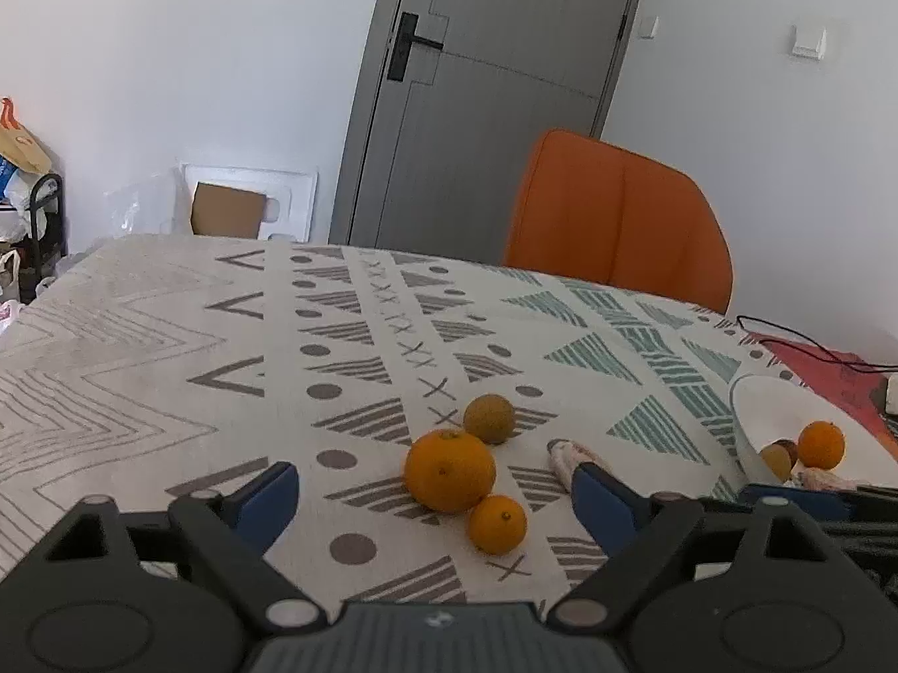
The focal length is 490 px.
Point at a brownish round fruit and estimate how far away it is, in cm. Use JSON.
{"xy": [489, 418], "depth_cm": 25.0}
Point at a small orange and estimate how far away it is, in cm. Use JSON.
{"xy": [496, 524], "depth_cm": 18.8}
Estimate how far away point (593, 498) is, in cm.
12.4
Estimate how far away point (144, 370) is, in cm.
23.6
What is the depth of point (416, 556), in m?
0.186
